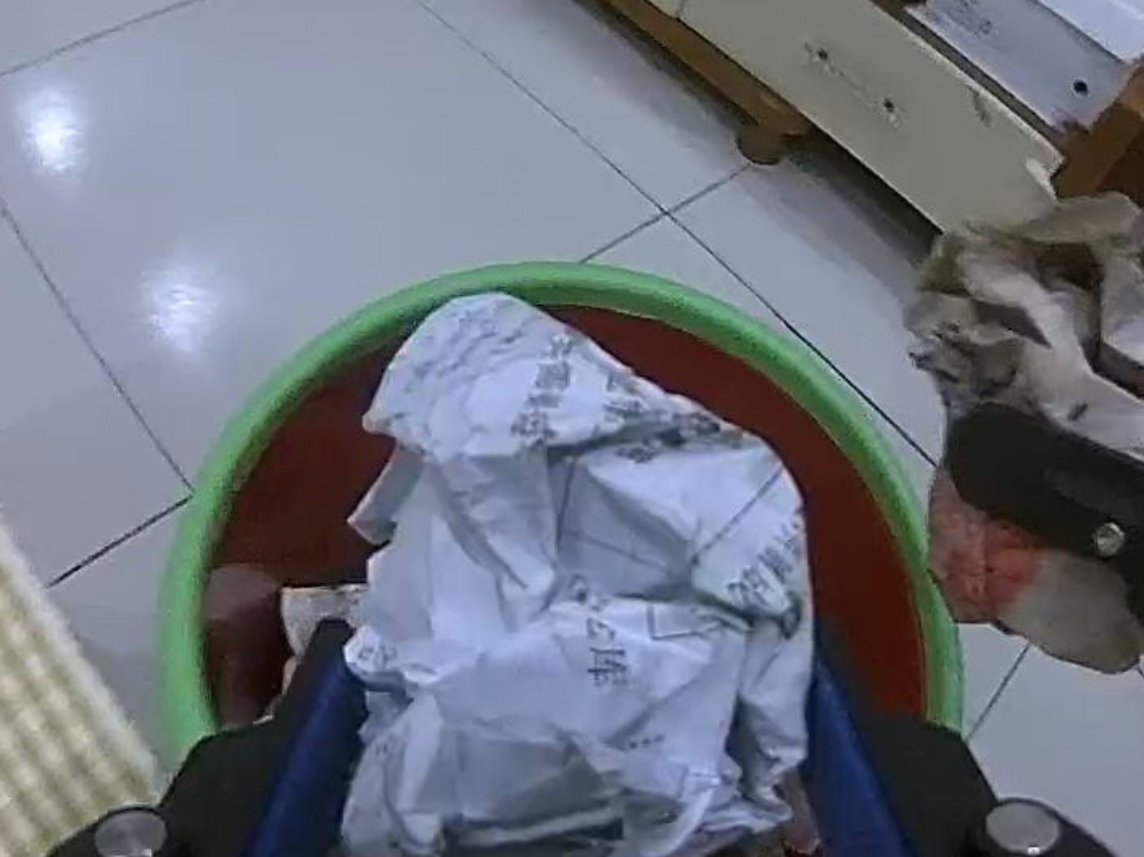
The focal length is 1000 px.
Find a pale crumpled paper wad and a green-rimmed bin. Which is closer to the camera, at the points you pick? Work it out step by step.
Pale crumpled paper wad: at (574, 606), depth: about 9.6 cm
Green-rimmed bin: at (203, 509), depth: about 26.1 cm
Depths: 9.6 < 26.1
Answer: pale crumpled paper wad
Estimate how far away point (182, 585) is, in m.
0.247
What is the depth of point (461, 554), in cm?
10.2
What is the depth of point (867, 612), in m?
0.343
